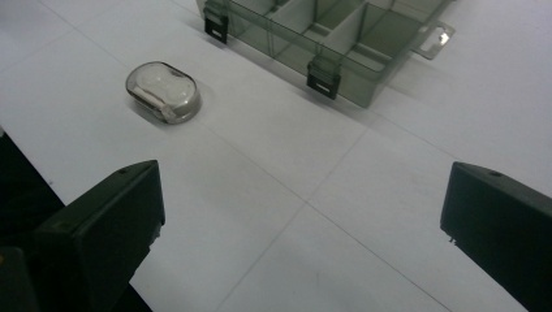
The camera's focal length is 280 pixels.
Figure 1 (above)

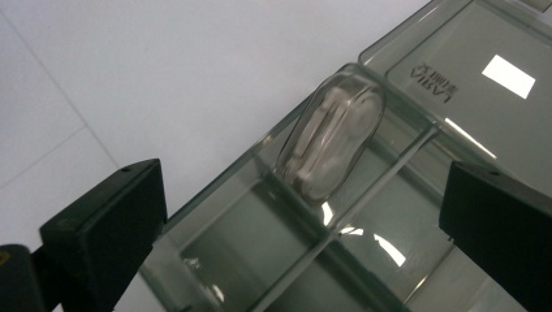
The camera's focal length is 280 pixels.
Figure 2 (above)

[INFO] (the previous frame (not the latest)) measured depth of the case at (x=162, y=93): 222 millimeters
